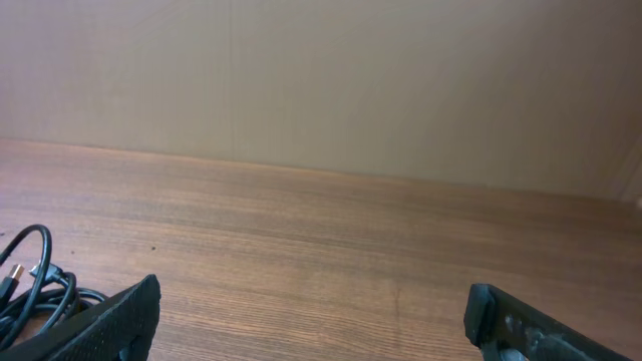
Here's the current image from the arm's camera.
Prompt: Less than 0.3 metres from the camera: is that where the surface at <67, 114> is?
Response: no

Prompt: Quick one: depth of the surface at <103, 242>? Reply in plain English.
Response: Somewhere near 0.399 metres.

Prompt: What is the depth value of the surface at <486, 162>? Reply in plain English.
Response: That's 0.605 metres.

